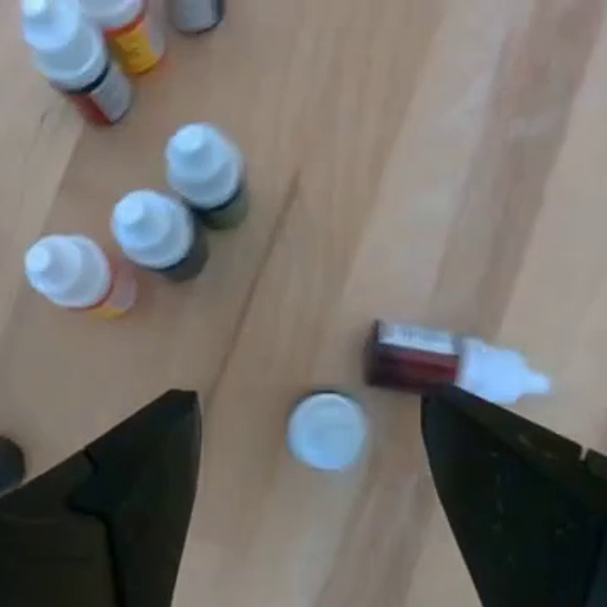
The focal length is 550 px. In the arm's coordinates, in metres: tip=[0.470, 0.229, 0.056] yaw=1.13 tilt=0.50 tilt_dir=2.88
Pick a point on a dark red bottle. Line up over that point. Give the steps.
Dark red bottle: pixel (441, 360)
Going straight down, the gripper lands at: (313, 396)
Gap right in the image ≈ 0.032 m
Gap up in the image ≈ 0.009 m
Image right, in the arm's axes = (cos(yaw), sin(yaw)) = (cos(1.13), sin(1.13)) = (0.427, 0.904)
Image up, in the arm's axes = (-sin(yaw), cos(yaw)) = (-0.904, 0.427)
Move = gap right * image right + gap up * image up = 0.032 * (0.427, 0.904) + 0.009 * (-0.904, 0.427) = (0.006, 0.033) m
New position = tip + move = (0.470, 0.229) + (0.006, 0.033) = (0.476, 0.262) m
Length of the move = sqrt(0.006^2 + 0.033^2) = 0.034 m
Lined up to begin with (within 0.02 m)? 0.034 >= 0.02, so no
